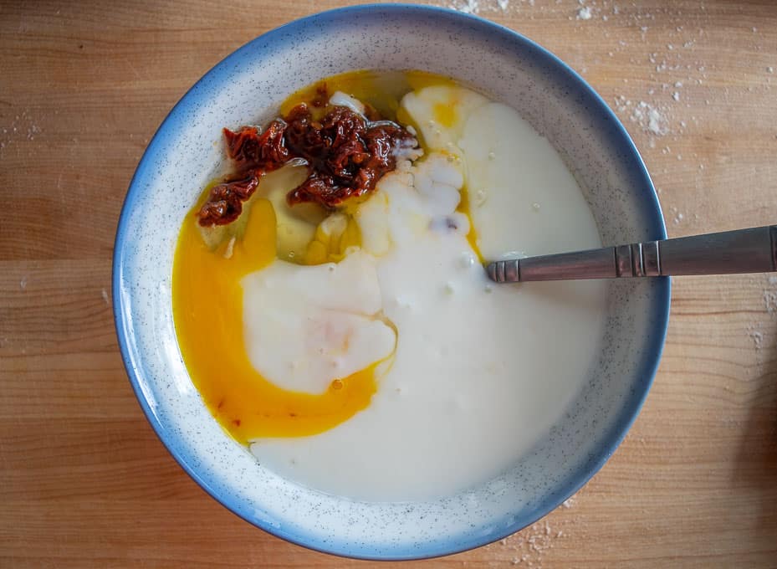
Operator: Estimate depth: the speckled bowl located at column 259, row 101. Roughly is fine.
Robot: 31 cm
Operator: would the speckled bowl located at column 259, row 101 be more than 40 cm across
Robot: no
